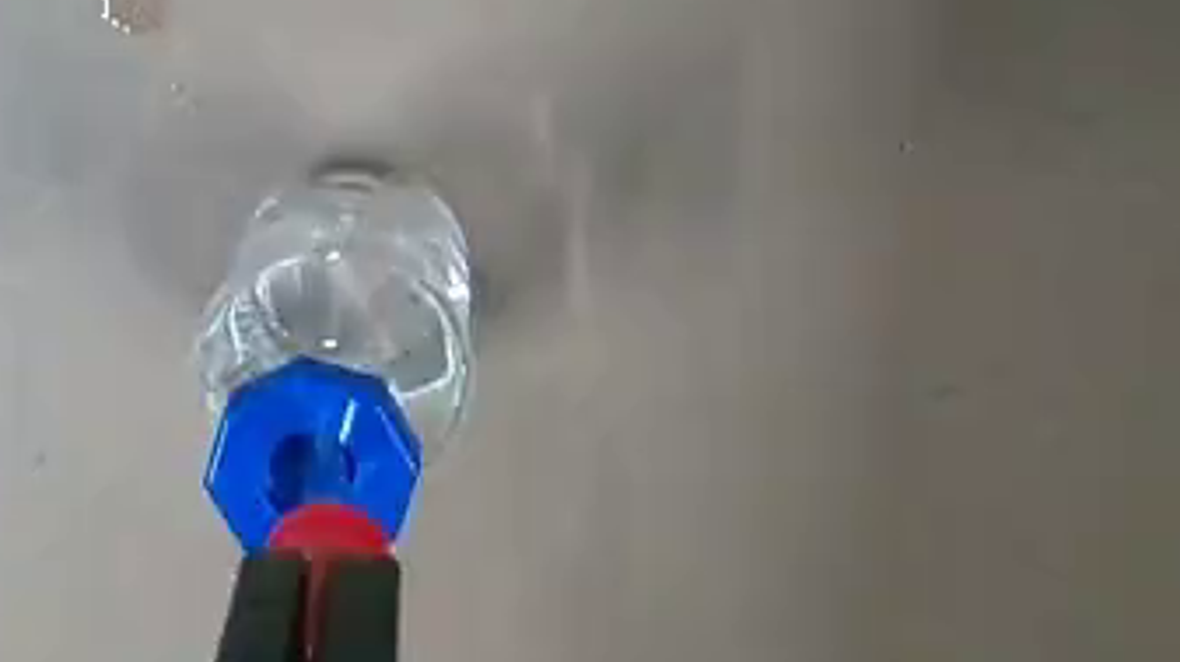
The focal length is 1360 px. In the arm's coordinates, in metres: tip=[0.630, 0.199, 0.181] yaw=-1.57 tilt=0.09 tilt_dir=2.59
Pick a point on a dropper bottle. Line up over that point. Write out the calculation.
Dropper bottle: at (344, 295)
Where the gripper would land: (371, 391)
Offset right in the image ≈ -0.008 m
Offset up in the image ≈ 0.005 m
Image right, in the arm's axes = (cos(yaw), sin(yaw)) = (cos(-1.57), sin(-1.57)) = (0.001, -1.000)
Image up, in the arm's axes = (-sin(yaw), cos(yaw)) = (1.000, 0.001)
Move = offset right × image right + offset up × image up = -0.008 × (0.001, -1.000) + 0.005 × (1.000, 0.001) = (0.005, 0.008) m
New position = tip + move = (0.630, 0.199) + (0.005, 0.008) = (0.635, 0.207) m
Distance to move = √(0.005² + 0.008²) = 0.009 m
Lined up before moving (within 0.02 m)? 0.009 < 0.02, so yes
